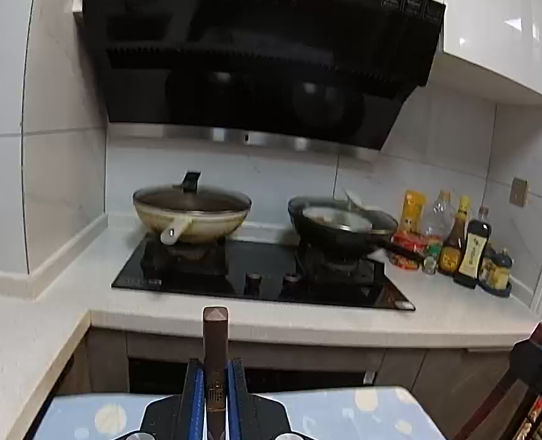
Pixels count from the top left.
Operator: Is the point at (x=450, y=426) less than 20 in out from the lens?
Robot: No.
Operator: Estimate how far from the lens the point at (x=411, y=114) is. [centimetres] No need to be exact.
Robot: 130 cm.
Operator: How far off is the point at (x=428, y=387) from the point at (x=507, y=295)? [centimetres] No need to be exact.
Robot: 51 cm.
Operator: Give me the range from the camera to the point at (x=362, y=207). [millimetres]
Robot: 1066 mm.
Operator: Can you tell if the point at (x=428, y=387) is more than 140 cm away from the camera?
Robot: No.
